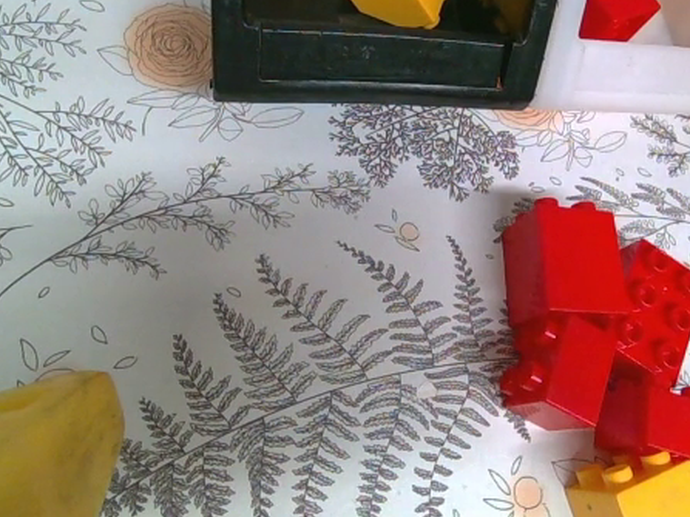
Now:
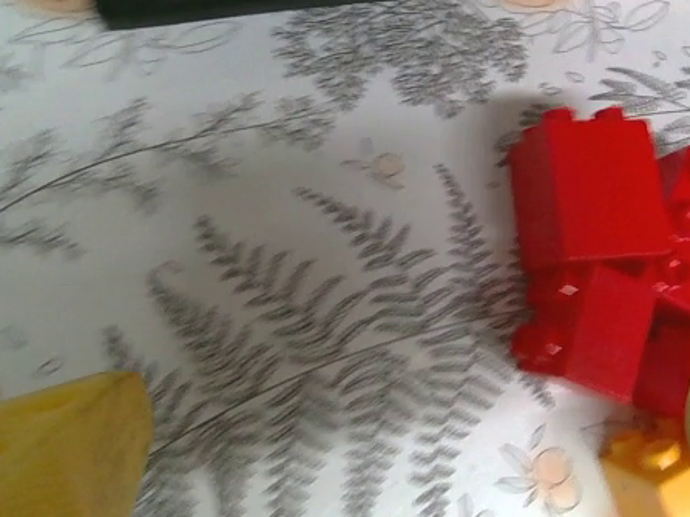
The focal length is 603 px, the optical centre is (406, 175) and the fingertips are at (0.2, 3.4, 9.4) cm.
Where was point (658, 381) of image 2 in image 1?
[615, 423]
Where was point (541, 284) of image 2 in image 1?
[525, 334]
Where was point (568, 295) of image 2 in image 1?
[550, 338]
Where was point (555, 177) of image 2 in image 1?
[543, 247]
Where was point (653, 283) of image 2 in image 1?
[614, 340]
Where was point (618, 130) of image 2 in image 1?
[592, 216]
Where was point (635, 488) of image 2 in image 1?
[599, 506]
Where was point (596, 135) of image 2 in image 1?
[576, 218]
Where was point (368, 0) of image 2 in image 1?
[409, 104]
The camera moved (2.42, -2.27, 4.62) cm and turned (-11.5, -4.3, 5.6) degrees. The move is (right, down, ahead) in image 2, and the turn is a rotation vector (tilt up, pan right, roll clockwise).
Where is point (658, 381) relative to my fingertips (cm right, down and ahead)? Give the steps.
In image 1: (615, 423)
Lens distortion: small
Without the rotation = (615, 423) rotated by (11.5, 4.3, -5.6) degrees = (671, 273)
Parallax in y = 273 - 381 = -108 px
Pixels from centre = 273 - 175 = 98 px
Depth = (focal length × move down - pixels from centre × move ahead) / parallax = (603 × (-2.27) - 98 × 4.62) / (-108) = (-1368.81 - 452.76) / (-108) = -1821.57 / (-108) = 16.9 cm
Right of the camera = (x - centre x) × depth / focal length = (658 - 406) × 16.9 / 603 = 7.1 cm
Down from the camera = (y - centre y) × depth / focal length = (381 - 175) × 16.9 / 603 = 5.8 cm
From the fingertips = (right, down, depth) - fingertips = (7.1, 5.8, 16.9) - (0.2, 3.4, 9.4) = (6.9, 2.4, 7.5) cm
Would closing now pinch that exact spot? no
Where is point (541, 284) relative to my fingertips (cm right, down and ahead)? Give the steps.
In image 1: (525, 334)
Lens distortion: small
Without the rotation = (525, 334) rotated by (11.5, 4.3, -5.6) degrees = (578, 197)
Parallax in y = 197 - 284 = -87 px
Pixels from centre = 197 - 175 = 22 px
Depth = (focal length × move down - pixels from centre × move ahead) / parallax = (603 × (-2.27) - 22 × 4.62) / (-87) = (-1368.81 - 101.64) / (-87) = -1470.45 / (-87) = 16.9 cm
Right of the camera = (x - centre x) × depth / focal length = (541 - 406) × 16.9 / 603 = 3.8 cm
Down from the camera = (y - centre y) × depth / focal length = (284 - 175) × 16.9 / 603 = 3.1 cm
From the fingertips = (right, down, depth) - fingertips = (3.8, 3.1, 16.9) - (0.2, 3.4, 9.4) = (3.6, -0.3, 7.5) cm
Would closing now pinch that exact spot? no
